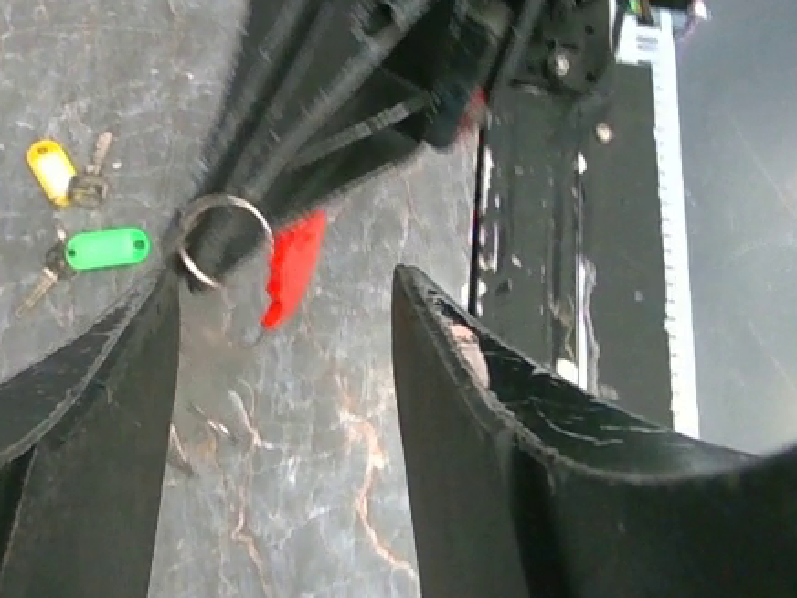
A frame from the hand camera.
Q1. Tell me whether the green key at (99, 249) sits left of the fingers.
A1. Yes

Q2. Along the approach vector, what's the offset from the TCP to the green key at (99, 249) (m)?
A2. 0.185 m

